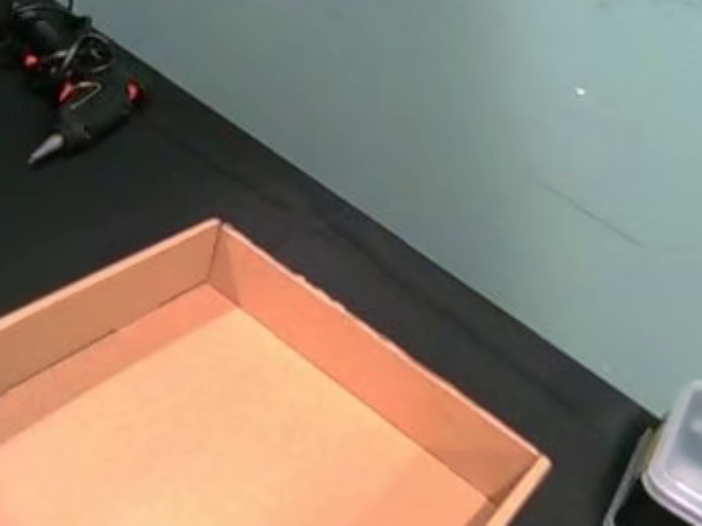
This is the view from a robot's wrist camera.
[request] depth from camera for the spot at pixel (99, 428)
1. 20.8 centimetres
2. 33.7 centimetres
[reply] 2
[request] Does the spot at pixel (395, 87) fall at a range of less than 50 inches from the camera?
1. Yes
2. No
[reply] 1
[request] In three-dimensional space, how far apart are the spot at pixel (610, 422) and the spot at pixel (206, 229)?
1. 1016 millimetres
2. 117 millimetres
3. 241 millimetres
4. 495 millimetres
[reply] 3
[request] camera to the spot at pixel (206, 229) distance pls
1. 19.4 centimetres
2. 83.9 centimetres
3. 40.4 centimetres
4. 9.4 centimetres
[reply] 3
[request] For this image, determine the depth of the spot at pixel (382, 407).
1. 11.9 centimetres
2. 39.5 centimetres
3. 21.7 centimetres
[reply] 2
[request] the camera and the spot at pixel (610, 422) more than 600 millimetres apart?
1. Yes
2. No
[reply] 2
